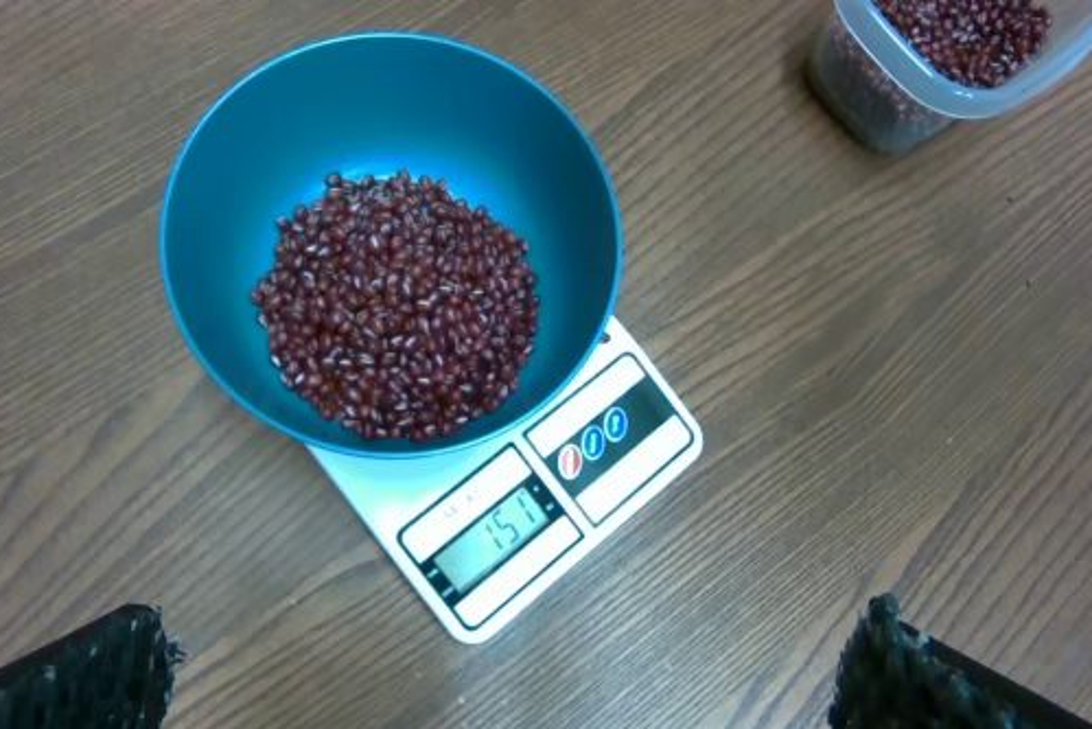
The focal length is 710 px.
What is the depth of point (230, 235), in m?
0.290
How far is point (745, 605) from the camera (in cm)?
34.5
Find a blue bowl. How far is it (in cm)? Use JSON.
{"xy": [375, 101], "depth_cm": 30.2}
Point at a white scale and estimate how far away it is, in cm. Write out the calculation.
Pixel: (493, 513)
Opposite edges: (387, 553), (645, 357)
Size in the image = √((645 − 387)² + (553 − 357)²) = 324 px
Physical size ≈ 15.2 cm
Depth = focal length × physical size / size in the image = 710 × 15.2 / 324 = 33.3 cm
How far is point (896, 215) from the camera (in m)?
0.407
